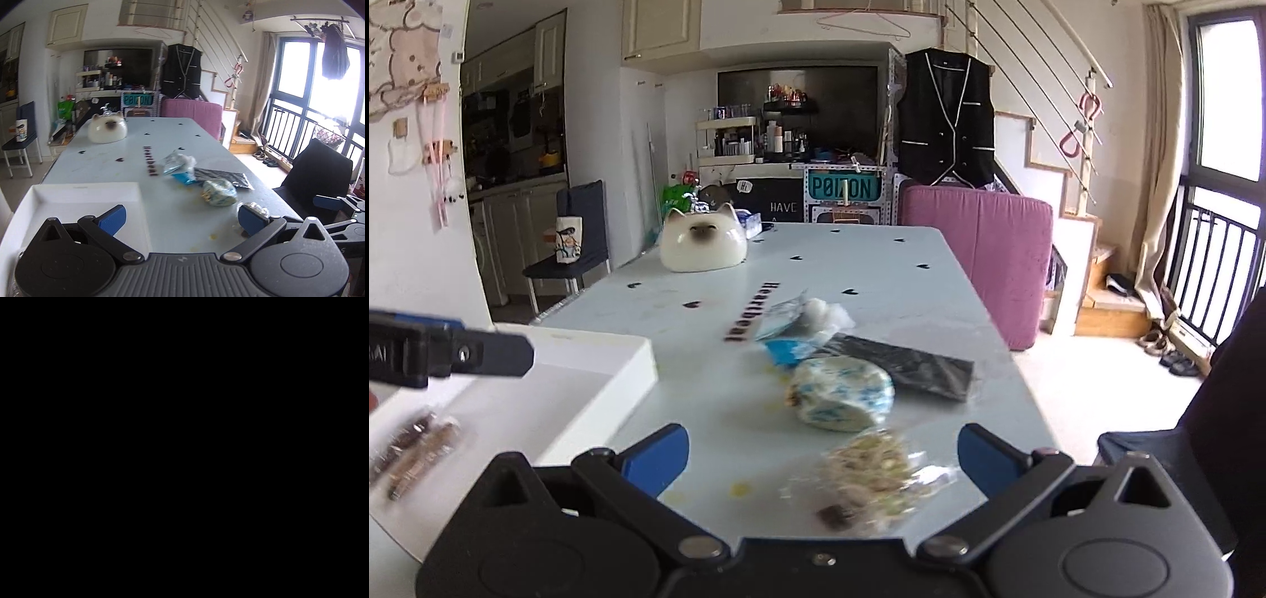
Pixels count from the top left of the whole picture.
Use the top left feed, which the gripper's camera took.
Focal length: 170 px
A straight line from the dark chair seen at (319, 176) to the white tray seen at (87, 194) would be 123.5 cm long.
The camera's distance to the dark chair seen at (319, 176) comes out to 85.3 cm.
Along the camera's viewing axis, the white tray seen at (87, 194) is 33.3 cm out.
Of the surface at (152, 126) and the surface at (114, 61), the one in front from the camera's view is the surface at (152, 126).
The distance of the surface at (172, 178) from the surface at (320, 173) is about 100.8 cm.
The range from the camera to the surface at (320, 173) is 84.4 cm.
